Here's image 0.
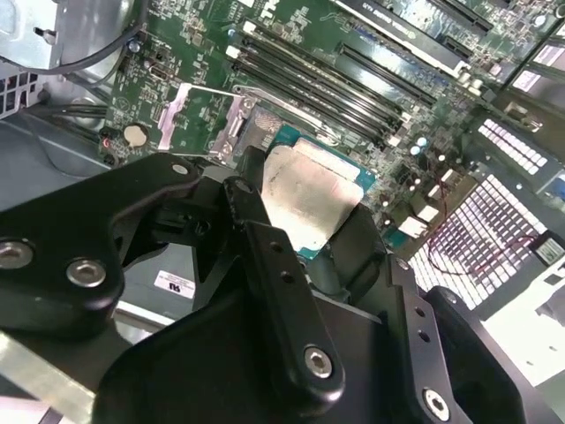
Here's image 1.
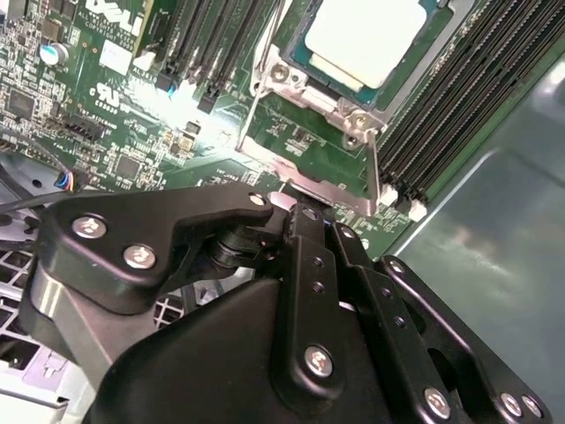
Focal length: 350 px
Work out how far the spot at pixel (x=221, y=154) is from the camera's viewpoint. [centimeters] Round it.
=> Around 19 centimeters
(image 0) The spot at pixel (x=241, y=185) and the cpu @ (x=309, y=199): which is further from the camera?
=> The cpu @ (x=309, y=199)
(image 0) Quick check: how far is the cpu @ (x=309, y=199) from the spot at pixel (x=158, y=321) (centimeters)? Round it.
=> Around 15 centimeters
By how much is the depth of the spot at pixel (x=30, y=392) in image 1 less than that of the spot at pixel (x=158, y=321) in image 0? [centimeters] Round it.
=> 6 centimeters
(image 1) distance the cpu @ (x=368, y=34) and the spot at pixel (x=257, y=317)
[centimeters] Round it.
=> Around 14 centimeters
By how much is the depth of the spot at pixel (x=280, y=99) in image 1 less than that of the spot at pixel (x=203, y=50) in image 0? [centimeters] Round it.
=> 10 centimeters
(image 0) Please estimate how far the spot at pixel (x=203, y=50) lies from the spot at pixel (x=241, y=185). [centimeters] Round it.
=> Around 21 centimeters
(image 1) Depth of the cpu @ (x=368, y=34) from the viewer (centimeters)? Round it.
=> Around 16 centimeters
